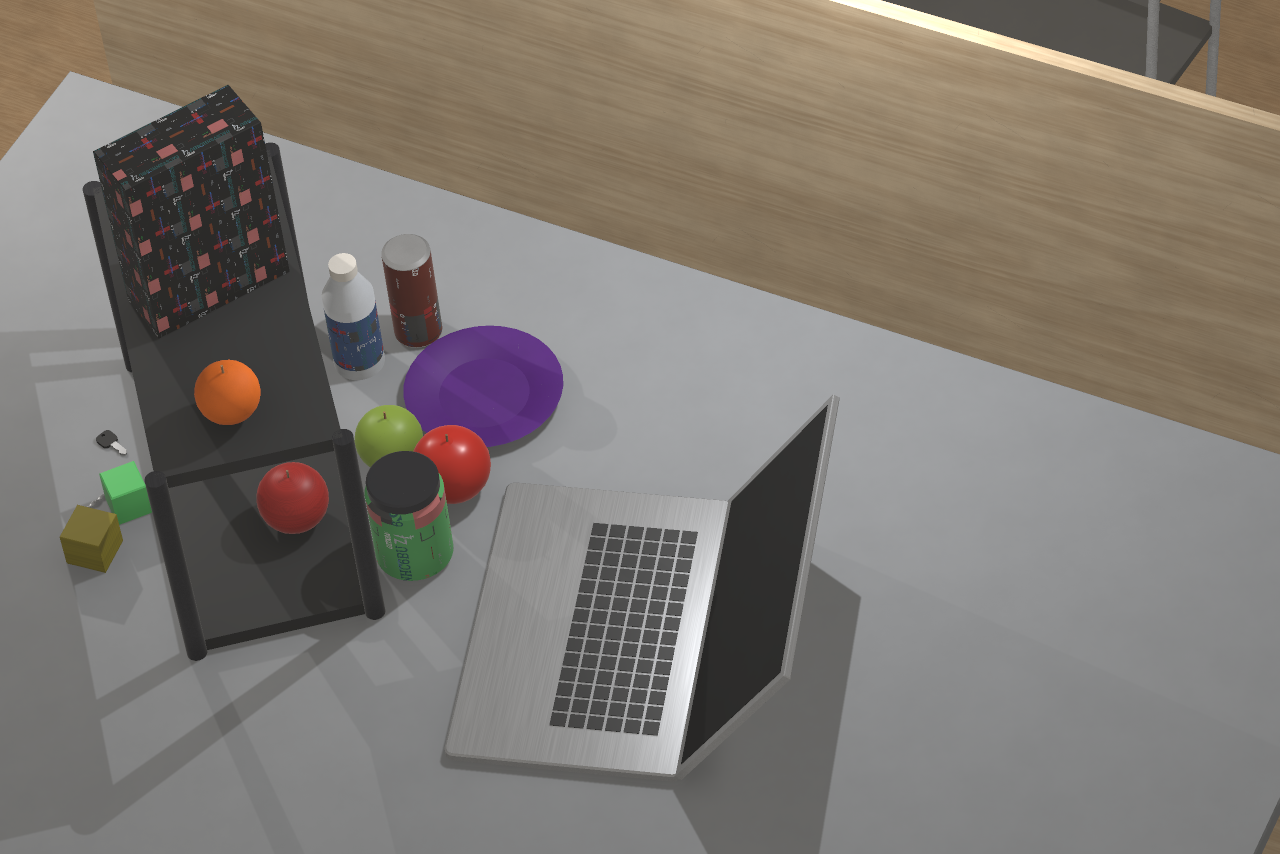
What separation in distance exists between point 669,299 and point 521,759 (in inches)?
25.18

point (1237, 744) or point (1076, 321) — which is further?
point (1076, 321)

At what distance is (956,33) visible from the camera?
14.136 feet

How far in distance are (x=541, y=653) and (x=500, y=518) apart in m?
0.186

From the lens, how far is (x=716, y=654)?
4237mm

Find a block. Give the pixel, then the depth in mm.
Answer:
(125, 492), 4434 mm

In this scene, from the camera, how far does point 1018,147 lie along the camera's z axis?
14.390 ft

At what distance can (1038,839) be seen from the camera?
413.0cm

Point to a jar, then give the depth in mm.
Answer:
(408, 516), 4307 mm

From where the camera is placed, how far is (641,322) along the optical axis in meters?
4.602

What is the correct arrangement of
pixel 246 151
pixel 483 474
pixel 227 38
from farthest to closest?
1. pixel 227 38
2. pixel 483 474
3. pixel 246 151

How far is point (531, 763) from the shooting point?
13.835 ft

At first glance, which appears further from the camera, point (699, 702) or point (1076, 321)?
point (1076, 321)

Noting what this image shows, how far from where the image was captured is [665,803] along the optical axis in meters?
4.187

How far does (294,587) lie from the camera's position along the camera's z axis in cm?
437.2

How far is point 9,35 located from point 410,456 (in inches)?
83.77

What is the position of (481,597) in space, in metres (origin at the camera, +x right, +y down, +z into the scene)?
(-0.164, 0.177, 4.355)

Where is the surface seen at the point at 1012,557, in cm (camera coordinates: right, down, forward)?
(38.6, 13.5, 435.8)

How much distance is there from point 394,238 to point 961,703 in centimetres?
81.1
